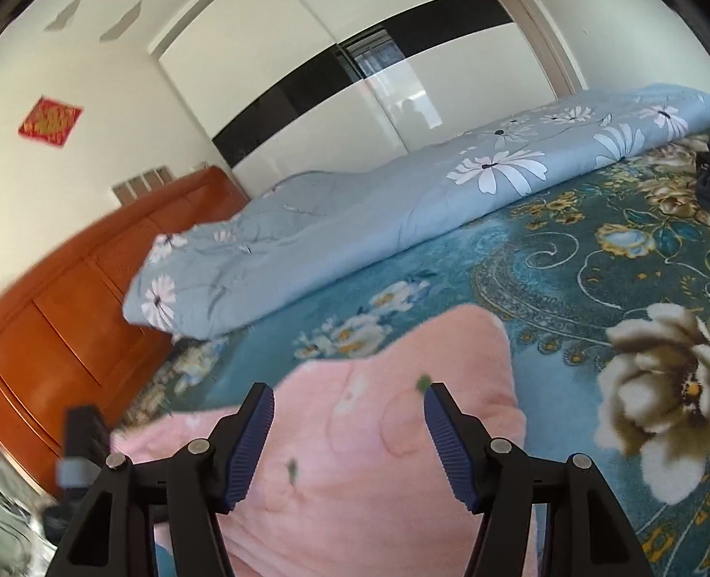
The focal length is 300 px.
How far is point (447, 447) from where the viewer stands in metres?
0.082

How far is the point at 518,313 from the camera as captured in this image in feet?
0.815

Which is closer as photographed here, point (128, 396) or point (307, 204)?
point (128, 396)

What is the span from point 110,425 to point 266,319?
2.167 feet

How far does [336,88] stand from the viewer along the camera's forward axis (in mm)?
1435

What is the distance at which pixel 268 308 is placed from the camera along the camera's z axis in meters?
0.641

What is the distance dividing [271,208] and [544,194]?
95.7 centimetres

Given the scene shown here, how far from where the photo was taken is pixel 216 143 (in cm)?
172.4

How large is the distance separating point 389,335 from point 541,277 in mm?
185

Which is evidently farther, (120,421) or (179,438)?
(120,421)

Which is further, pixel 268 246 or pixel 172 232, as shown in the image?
pixel 172 232

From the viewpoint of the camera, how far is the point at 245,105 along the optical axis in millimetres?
1552

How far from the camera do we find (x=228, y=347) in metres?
0.626

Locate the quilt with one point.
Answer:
(397, 197)

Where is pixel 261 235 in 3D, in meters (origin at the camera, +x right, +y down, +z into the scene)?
(-0.315, -0.183, 0.971)

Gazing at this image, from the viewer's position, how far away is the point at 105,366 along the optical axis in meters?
0.680

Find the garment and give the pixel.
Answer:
(348, 463)

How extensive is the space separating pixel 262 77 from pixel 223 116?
0.376 metres

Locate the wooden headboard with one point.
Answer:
[82, 294]

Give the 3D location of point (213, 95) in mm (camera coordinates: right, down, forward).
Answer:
(-915, -1316, 1524)
